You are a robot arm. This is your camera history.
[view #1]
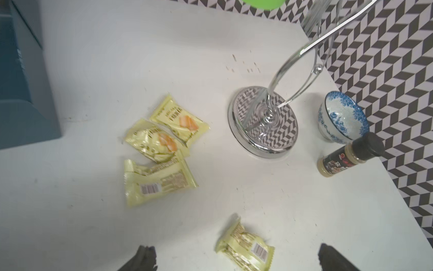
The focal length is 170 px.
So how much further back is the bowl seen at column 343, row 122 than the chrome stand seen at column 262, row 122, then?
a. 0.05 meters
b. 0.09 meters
a. 0.05 meters

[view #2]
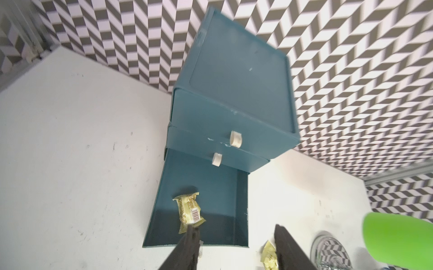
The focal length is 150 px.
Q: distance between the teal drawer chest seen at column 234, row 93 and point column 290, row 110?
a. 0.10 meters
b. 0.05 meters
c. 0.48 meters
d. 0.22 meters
a. 0.10 meters

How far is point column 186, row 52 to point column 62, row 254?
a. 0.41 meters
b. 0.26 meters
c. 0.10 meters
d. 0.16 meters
a. 0.41 meters

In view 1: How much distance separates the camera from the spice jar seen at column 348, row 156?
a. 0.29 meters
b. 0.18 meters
a. 0.29 meters

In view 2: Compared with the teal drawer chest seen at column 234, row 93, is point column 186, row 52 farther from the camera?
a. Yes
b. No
a. Yes

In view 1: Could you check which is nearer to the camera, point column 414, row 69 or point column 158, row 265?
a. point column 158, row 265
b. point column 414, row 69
a. point column 158, row 265

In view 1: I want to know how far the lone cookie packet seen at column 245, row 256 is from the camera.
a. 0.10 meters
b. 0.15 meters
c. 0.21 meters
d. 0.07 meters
c. 0.21 meters

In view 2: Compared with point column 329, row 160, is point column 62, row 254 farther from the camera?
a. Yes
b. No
b. No

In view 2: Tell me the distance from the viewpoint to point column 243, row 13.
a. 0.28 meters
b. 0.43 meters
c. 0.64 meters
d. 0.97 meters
a. 0.28 meters

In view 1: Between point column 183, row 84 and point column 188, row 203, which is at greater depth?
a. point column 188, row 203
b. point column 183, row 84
b. point column 183, row 84

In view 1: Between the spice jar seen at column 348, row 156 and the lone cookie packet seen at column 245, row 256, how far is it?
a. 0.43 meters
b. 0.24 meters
b. 0.24 meters

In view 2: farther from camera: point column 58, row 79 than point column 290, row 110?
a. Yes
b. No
a. Yes

